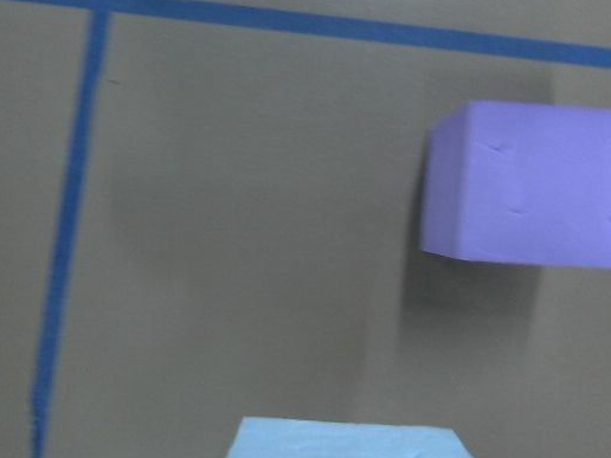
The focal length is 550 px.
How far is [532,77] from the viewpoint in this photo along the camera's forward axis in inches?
9.99

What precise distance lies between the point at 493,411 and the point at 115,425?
0.175 m

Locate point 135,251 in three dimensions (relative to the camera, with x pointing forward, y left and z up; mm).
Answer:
(250, 78, -10)

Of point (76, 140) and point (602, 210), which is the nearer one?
point (602, 210)

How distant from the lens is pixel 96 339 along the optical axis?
250mm

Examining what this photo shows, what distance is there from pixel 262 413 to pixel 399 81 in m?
0.166

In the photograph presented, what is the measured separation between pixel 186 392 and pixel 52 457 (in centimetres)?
6.8

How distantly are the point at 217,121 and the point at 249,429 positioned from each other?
145mm

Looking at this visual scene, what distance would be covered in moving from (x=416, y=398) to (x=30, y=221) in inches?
7.69

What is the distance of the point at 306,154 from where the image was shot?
0.822 feet

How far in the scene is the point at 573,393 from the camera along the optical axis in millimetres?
260

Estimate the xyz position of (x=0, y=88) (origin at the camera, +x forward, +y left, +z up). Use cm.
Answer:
(24.5, 13.9, 6.4)

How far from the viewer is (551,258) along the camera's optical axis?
19.7 cm

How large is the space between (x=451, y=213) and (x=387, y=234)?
5.1 cm

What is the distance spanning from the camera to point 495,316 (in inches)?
10.13

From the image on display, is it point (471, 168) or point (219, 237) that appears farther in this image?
point (219, 237)

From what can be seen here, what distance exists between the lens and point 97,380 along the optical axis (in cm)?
25.1

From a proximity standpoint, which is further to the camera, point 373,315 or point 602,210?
point 373,315

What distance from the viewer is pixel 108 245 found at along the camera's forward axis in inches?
9.80

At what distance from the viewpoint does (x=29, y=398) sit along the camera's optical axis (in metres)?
0.251

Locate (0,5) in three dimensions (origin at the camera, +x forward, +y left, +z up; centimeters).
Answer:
(24.4, 13.9, 10.2)
